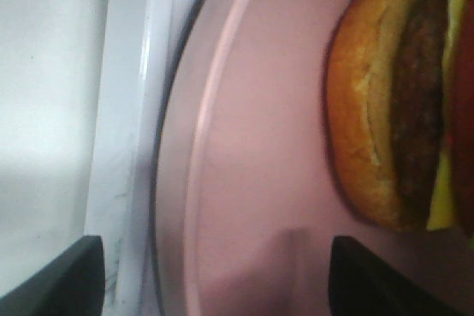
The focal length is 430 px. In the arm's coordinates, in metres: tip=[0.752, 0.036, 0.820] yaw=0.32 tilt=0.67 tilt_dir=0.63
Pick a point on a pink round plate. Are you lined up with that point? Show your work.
Pink round plate: at (245, 180)
Going straight down, the gripper lands at: (204, 256)
Offset right in the image ≈ 0.018 m
Offset up in the image ≈ 0.019 m
Image right, in the arm's axes = (cos(yaw), sin(yaw)) = (cos(0.32), sin(0.32)) = (0.949, 0.315)
Image up, in the arm's axes = (-sin(yaw), cos(yaw)) = (-0.315, 0.949)
Move = offset right × image right + offset up × image up = 0.018 × (0.949, 0.315) + 0.019 × (-0.315, 0.949) = (0.011, 0.024) m
Goal = tip + move = (0.752, 0.036) + (0.011, 0.024) = (0.763, 0.060) m
Length of the move = √(0.011² + 0.024²) = 0.026 m
Lined up (within 0.02 m)? 0.026 ≥ 0.02, so no
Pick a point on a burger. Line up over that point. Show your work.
Burger: at (411, 93)
Going straight down, the gripper lands at: (204, 256)
Offset right in the image ≈ 0.057 m
Offset up in the image ≈ 0.048 m
Image right, in the arm's axes = (cos(yaw), sin(yaw)) = (cos(0.32), sin(0.32)) = (0.949, 0.315)
Image up, in the arm's axes = (-sin(yaw), cos(yaw)) = (-0.315, 0.949)
Move = offset right × image right + offset up × image up = 0.057 × (0.949, 0.315) + 0.048 × (-0.315, 0.949) = (0.039, 0.064) m
Goal = tip + move = (0.752, 0.036) + (0.039, 0.064) = (0.791, 0.100) m
Length of the move = √(0.039² + 0.064²) = 0.075 m
Already lined up (within 0.02 m)? 0.075 ≥ 0.02, so no
